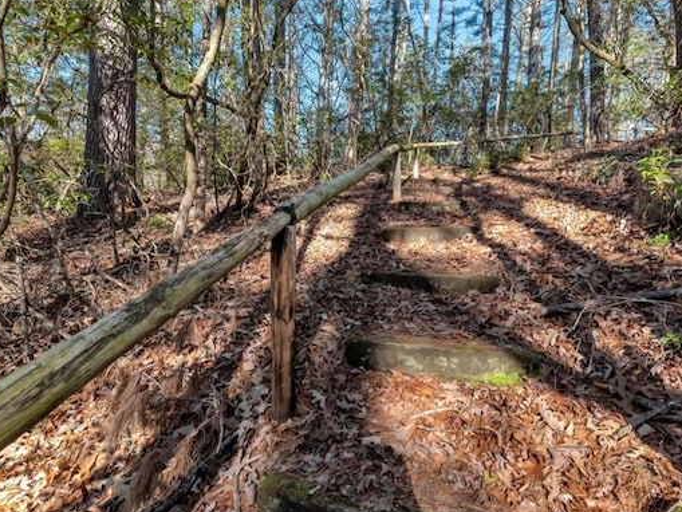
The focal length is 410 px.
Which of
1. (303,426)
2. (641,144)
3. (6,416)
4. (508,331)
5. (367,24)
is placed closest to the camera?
(6,416)

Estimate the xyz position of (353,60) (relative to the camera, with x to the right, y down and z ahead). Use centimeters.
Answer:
(23, -346, 728)

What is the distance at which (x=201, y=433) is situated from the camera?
2.20m

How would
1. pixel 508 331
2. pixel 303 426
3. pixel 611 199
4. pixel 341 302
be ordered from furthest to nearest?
1. pixel 611 199
2. pixel 341 302
3. pixel 508 331
4. pixel 303 426

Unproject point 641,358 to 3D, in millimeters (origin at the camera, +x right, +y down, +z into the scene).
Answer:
(1753, 598, 2313)

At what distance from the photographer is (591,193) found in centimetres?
478

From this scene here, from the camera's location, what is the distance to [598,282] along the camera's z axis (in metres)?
3.03

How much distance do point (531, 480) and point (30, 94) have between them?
3.95 m

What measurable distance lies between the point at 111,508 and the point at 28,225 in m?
4.00

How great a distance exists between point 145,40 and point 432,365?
3.22 metres

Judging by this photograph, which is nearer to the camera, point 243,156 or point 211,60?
point 211,60

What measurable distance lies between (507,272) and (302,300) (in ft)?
5.69

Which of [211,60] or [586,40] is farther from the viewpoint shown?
[586,40]

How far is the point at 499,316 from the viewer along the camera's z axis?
2867 millimetres

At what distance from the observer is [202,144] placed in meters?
4.95

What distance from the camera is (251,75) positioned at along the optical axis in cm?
454

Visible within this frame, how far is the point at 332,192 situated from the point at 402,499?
185cm

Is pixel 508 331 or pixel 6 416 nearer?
pixel 6 416

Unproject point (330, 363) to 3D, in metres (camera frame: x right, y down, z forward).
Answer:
(-0.06, 0.65, 2.53)

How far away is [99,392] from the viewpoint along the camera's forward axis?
9.02 ft

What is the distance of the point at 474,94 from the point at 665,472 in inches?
561

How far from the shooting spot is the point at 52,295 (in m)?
3.37

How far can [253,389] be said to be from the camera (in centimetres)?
240
